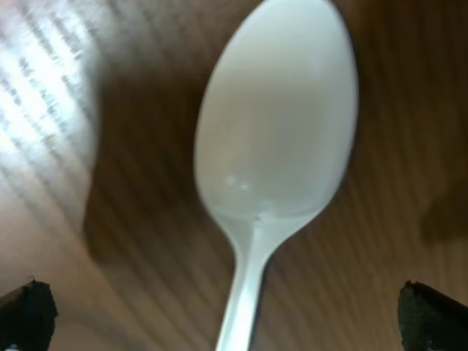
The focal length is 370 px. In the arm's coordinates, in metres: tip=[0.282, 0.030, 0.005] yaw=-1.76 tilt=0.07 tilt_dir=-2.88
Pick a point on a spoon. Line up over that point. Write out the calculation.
Spoon: pixel (278, 117)
Where the gripper would land: (216, 253)
Error right in the picture ≈ 0.014 m
Error up in the picture ≈ 0.045 m
Picture right, in the arm's axes = (cos(yaw), sin(yaw)) = (cos(-1.76), sin(-1.76)) = (-0.188, -0.982)
Picture up, in the arm's axes = (-sin(yaw), cos(yaw)) = (0.982, -0.188)
Move = error right × picture right + error up × picture up = 0.014 × (-0.188, -0.982) + 0.045 × (0.982, -0.188) = (0.042, -0.022) m
Goal = tip + move = (0.282, 0.030) + (0.042, -0.022) = (0.324, 0.008) m
Length of the move = √(0.042² + (-0.022)²) = 0.047 m
Lined up to begin with (within 0.02 m)? 0.047 ≥ 0.02, so no
